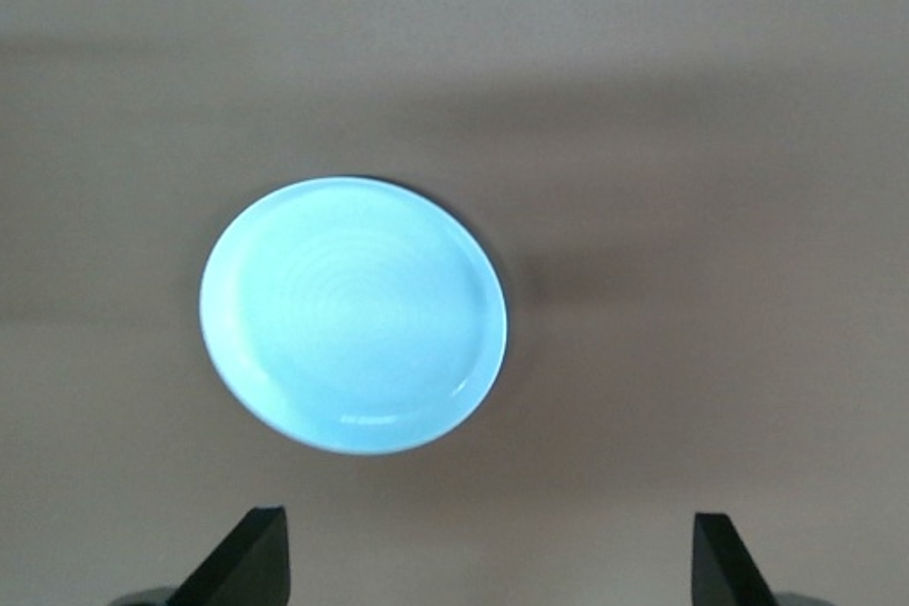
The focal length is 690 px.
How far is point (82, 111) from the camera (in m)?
0.39
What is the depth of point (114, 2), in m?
0.37
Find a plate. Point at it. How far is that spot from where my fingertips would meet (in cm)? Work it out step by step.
Where the fingertips would meet: pixel (497, 530), depth ≈ 16.4 cm
Plate: pixel (353, 303), depth ≈ 43.9 cm
Ahead = object depth - fingertip depth = 43.9 - 16.4 = 27.5 cm
Right of the fingertips ≈ -10.9 cm
Down from the fingertips ≈ -4.4 cm
Straight-line distance = √(ahead² + right² + down²) = √(27.5² + (-10.9)² + (-4.4)²) = 29.9 cm
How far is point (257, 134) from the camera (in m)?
0.40
